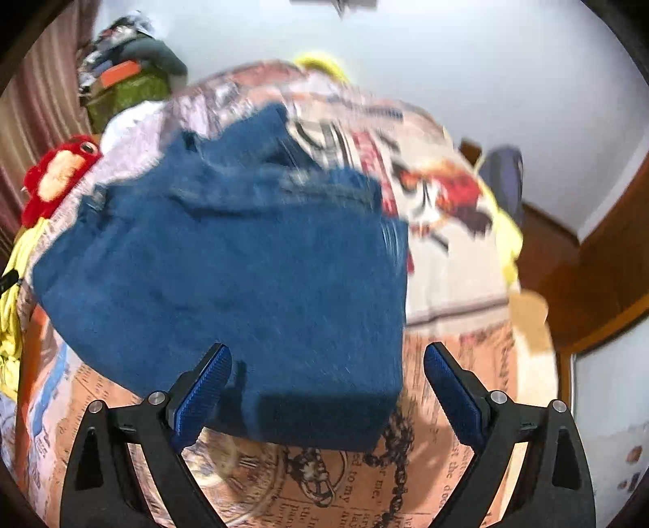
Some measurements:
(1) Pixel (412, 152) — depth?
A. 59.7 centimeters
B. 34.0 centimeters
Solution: B.
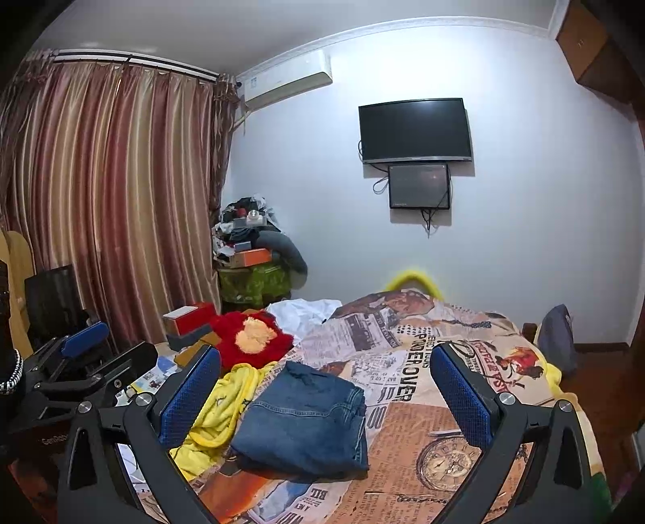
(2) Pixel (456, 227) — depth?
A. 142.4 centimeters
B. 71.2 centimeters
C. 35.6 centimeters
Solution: A.
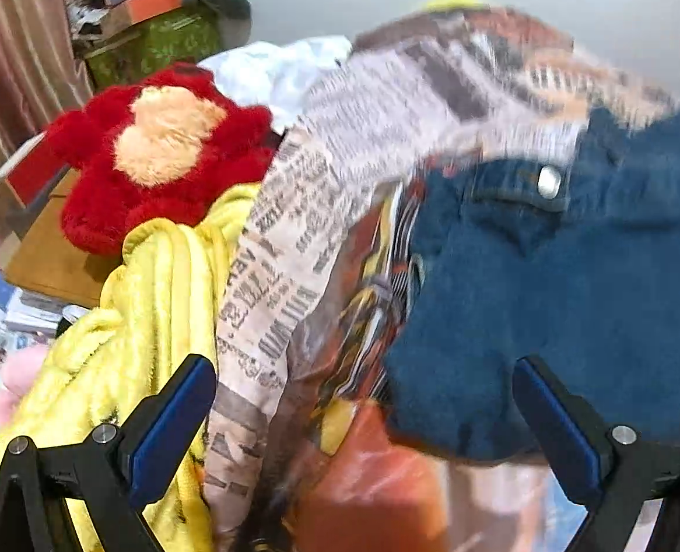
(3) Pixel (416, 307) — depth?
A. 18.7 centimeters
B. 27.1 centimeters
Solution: A.
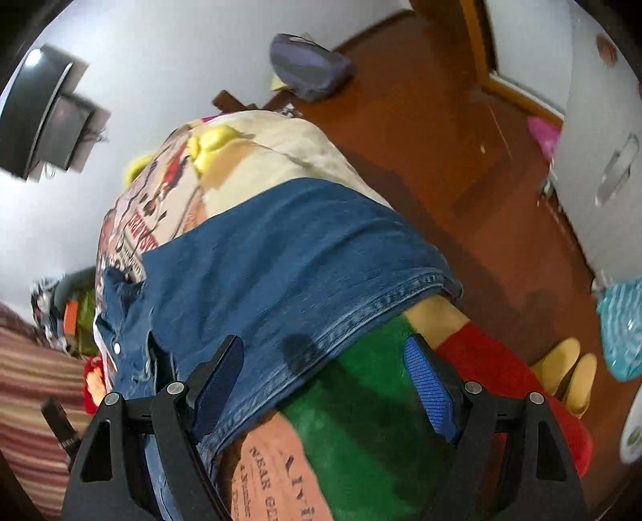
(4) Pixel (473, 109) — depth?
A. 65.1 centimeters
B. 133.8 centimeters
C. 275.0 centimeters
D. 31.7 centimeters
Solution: A.
